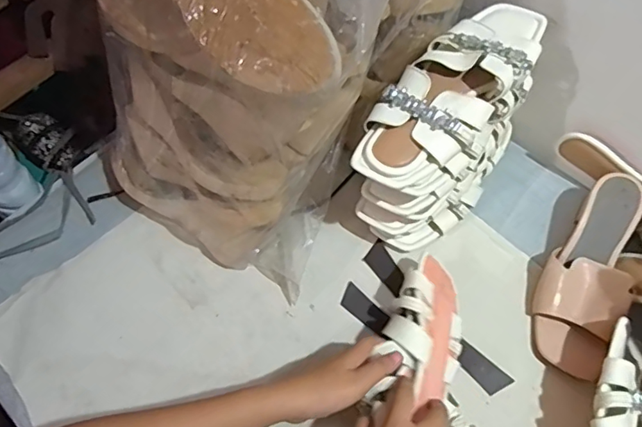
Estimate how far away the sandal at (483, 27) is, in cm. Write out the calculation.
Endpoints: (376, 156), (537, 58)
Physical size ≈ 19.6 cm
Apparent size = sqrt((537 - 376)^2 + (156 - 58)^2) = 188 px
Focal length ≈ 500 px
Depth = focal length * physical size / apparent size = 500 * 19.6 / 188 = 52.1 cm
